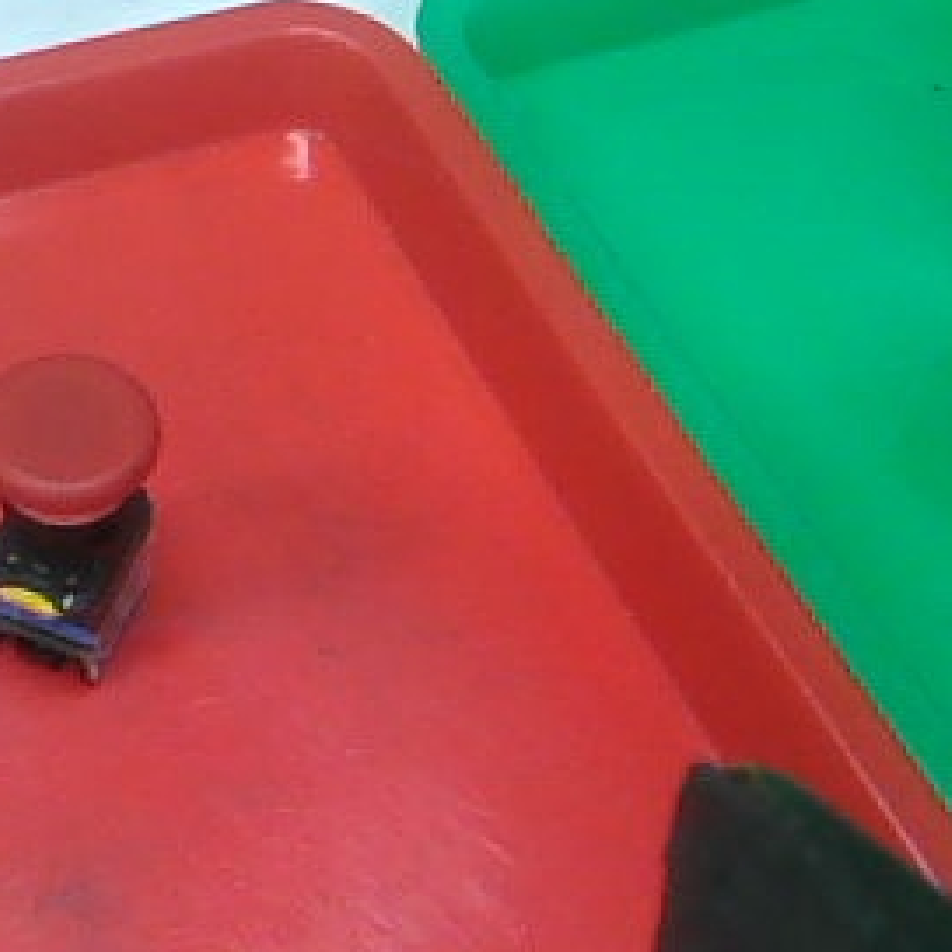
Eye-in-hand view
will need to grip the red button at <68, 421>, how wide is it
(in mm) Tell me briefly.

The red button at <68, 421> measures 37 millimetres across.

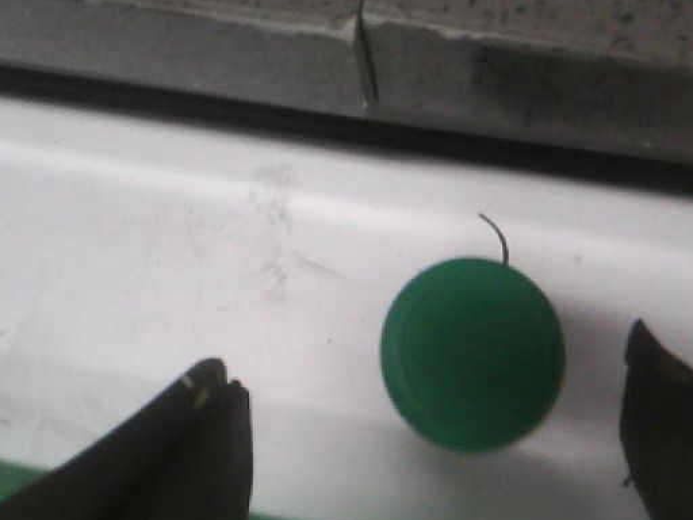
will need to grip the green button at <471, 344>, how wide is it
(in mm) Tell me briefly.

The green button at <471, 344> measures 37 millimetres across.

